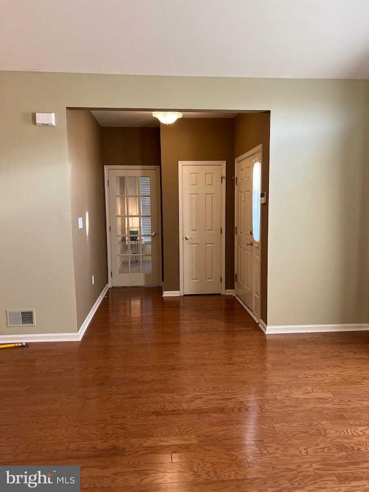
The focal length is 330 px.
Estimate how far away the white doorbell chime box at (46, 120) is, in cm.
306.6
